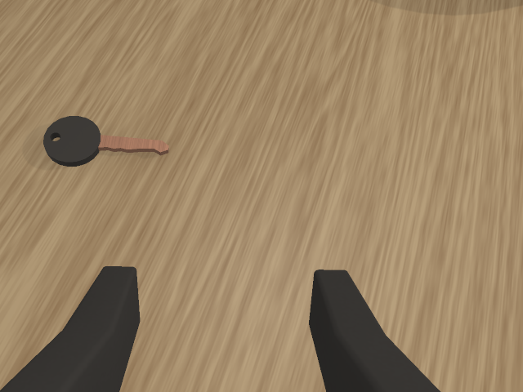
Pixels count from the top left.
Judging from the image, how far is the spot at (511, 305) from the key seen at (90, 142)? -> approx. 6.7 inches
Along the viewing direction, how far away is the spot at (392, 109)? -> approx. 8.2 inches
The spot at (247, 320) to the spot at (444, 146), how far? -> approx. 4.6 inches
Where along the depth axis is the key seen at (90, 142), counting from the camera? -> approx. 6.8 inches
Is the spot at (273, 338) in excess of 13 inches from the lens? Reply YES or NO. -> NO
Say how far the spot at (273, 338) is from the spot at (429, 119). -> approx. 4.8 inches
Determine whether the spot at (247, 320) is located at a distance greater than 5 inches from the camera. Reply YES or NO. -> YES
